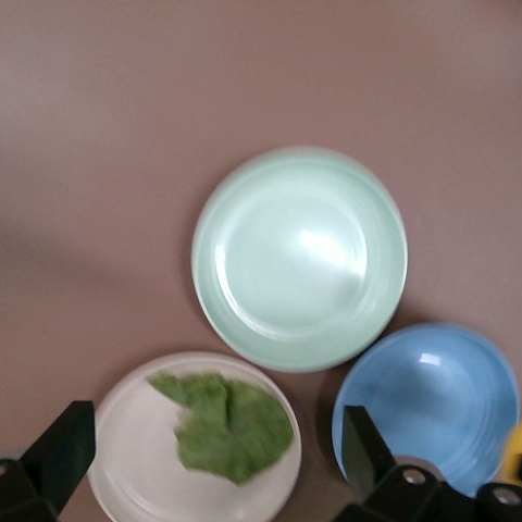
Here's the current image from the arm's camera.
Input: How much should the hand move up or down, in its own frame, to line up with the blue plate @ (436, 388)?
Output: 3.4 in down.
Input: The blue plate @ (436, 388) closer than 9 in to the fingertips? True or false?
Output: False.
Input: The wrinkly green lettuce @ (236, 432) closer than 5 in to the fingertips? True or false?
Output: False.
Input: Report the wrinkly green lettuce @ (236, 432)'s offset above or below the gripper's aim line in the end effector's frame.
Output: 4.6 in down.
